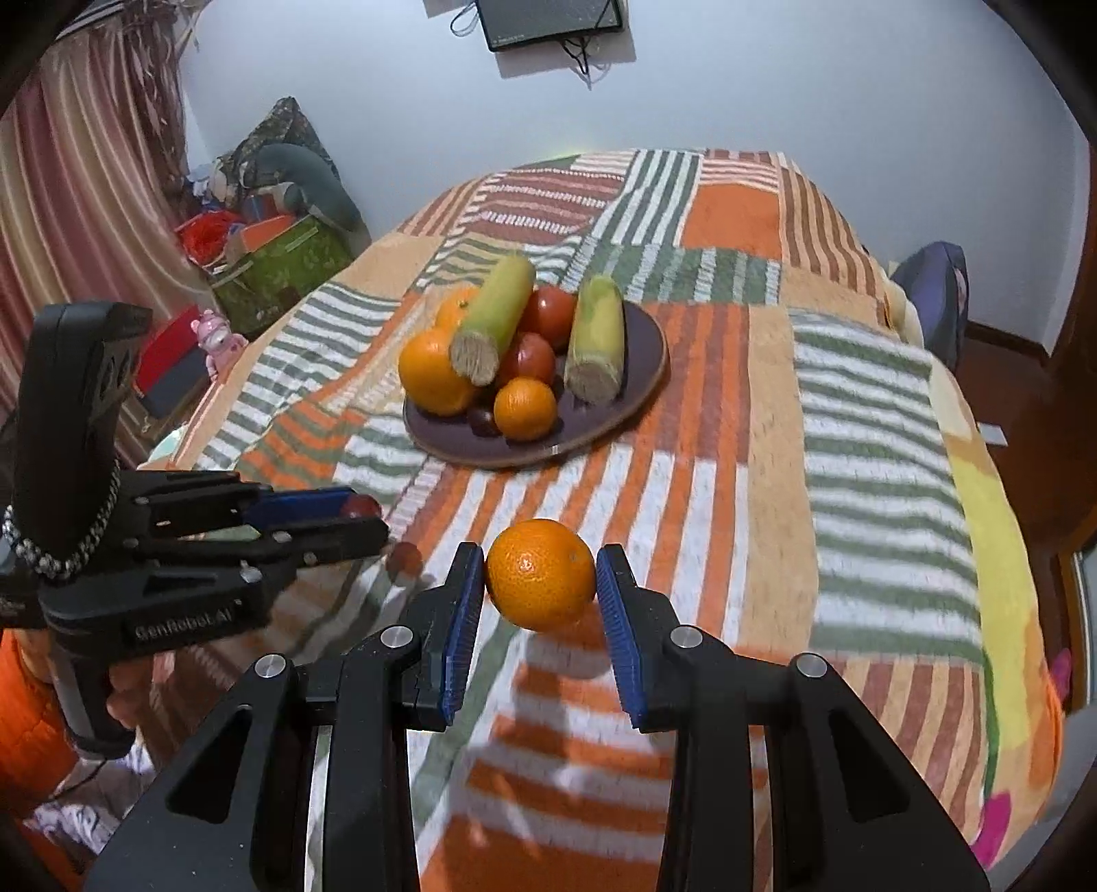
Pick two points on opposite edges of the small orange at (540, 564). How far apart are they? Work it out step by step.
Real size ≈ 3.3 cm
Edge pixels: (540, 519), (540, 632)
Size in the image = 632 - 519 = 113 px
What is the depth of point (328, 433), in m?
0.321
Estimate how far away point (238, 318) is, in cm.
133.0
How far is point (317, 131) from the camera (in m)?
1.104
